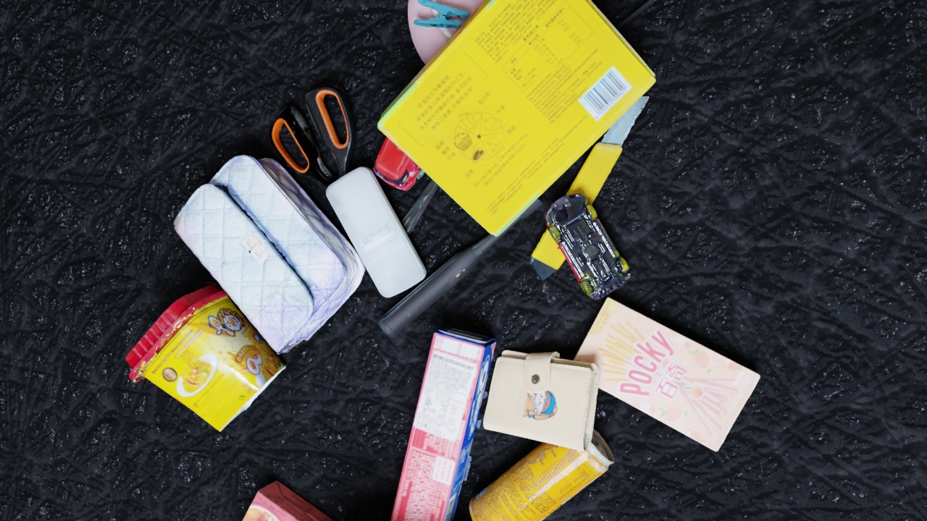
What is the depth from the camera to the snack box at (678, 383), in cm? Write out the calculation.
Edges: (587, 333), (739, 414)
Physical size across the view: about 16.7 cm
Size in the image = sqrt((739 - 587)^2 + (414 - 333)^2) = 172 px
Focal length: about 660 px
Distance from the camera = focal length * physical size / size in the image = 660 * 16.7 / 172 = 64.1 cm
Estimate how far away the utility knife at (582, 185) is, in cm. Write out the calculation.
Edges: (639, 98), (544, 279)
Physical size across the view: about 20.3 cm
Size in the image = sqrt((639 - 544)^2 + (279 - 98)^2) = 204 px
Distance from the camera = focal length * physical size / size in the image = 660 * 20.3 / 204 = 65.7 cm
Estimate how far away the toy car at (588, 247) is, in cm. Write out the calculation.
Edges: (557, 199), (614, 291)
Physical size across the view: about 10.5 cm
Size in the image = sqrt((614 - 557)^2 + (291 - 199)^2) = 108 px
Distance from the camera = focal length * physical size / size in the image = 660 * 10.5 / 108 = 64.2 cm
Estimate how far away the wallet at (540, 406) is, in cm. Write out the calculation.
Edges: (490, 384), (595, 409)
Physical size across the view: about 10.6 cm
Size in the image = sqrt((595 - 490)^2 + (409 - 384)^2) = 108 px
Distance from the camera = focal length * physical size / size in the image = 660 * 10.6 / 108 = 64.8 cm
